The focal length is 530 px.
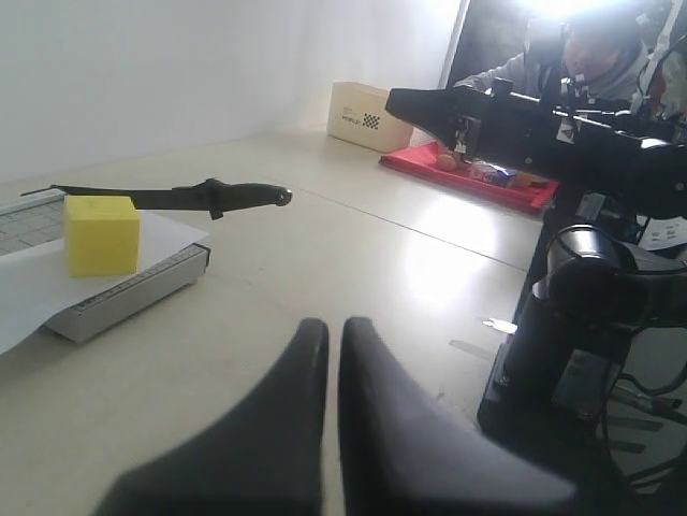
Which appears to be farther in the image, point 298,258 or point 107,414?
point 298,258

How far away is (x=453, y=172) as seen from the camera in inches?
49.01

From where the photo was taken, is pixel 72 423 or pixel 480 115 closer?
pixel 72 423

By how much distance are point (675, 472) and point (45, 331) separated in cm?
56.4

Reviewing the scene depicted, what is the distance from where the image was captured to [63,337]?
48.0cm

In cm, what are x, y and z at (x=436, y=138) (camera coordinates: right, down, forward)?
(8.5, -8.6, 47.4)

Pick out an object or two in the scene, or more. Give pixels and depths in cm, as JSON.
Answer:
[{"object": "cube", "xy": [101, 233], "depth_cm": 49.9}, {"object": "red mat", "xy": [482, 176], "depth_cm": 121.5}, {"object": "cream box", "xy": [368, 115], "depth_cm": 137.2}]

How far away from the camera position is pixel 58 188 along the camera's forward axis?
2.168 ft

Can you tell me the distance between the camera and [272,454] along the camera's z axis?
62mm

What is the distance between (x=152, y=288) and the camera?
540 millimetres

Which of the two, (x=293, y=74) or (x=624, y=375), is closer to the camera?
(x=624, y=375)

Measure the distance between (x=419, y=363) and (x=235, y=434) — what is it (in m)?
0.499

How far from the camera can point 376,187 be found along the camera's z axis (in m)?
1.082

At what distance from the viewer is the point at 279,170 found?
1063mm

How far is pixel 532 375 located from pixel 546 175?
18.0cm

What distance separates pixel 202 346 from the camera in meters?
0.506

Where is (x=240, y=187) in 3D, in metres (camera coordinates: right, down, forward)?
(-0.110, -0.051, 0.580)

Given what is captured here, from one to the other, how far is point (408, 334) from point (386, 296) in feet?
0.272
